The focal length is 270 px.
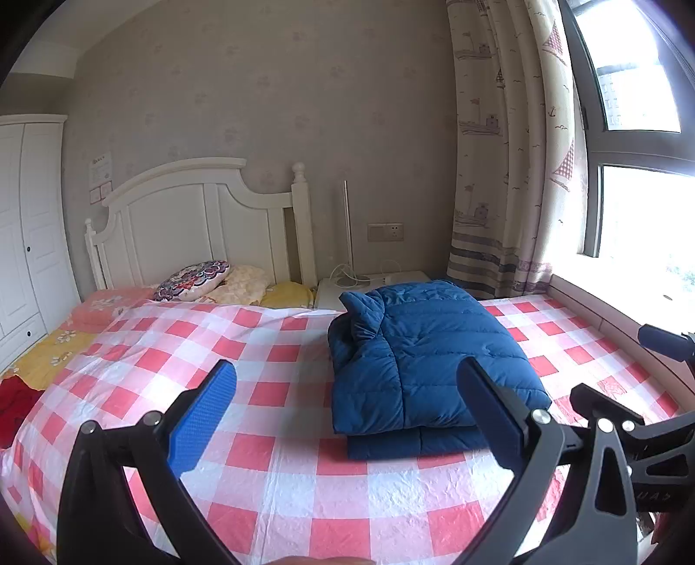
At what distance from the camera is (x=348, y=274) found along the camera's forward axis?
1.265 meters

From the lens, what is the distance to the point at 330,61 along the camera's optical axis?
3.132 feet

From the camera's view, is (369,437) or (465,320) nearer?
(369,437)

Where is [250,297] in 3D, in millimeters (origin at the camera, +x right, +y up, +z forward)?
(-376, -47, 1017)

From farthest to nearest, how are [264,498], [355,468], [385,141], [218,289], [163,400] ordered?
1. [385,141]
2. [218,289]
3. [163,400]
4. [355,468]
5. [264,498]

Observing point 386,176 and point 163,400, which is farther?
point 386,176

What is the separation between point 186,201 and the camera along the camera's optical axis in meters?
1.122

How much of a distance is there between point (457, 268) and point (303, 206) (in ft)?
2.338

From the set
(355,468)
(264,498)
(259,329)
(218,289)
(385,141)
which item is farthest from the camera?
(385,141)

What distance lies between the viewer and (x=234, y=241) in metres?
1.202

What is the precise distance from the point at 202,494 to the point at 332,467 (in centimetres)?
15.9

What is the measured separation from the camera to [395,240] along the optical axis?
1.270 m

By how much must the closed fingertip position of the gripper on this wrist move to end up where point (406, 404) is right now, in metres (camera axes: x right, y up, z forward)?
(0.058, -0.077, 0.100)

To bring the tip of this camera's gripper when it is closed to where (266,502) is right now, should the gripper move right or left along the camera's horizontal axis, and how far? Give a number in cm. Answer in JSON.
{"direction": "left", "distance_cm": 8.4}

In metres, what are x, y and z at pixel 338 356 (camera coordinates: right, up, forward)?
(-0.009, -0.089, 0.330)

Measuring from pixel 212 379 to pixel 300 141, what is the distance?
1242 millimetres

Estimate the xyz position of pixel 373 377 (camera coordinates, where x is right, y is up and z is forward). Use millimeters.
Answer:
(28, -92, 258)

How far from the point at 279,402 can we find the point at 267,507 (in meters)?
0.171

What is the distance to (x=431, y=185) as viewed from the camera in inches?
46.59

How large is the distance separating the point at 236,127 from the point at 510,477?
1491 millimetres

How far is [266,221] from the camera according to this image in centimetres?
118.2

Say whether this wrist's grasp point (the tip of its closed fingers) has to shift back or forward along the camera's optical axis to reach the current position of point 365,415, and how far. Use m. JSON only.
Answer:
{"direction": "forward", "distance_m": 0.100}

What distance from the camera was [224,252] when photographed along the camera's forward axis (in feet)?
3.989

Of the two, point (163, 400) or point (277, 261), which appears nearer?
point (163, 400)

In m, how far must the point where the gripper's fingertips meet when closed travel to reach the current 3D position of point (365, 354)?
0.168

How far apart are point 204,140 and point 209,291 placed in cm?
78.0

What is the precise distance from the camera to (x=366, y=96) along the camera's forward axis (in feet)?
3.379
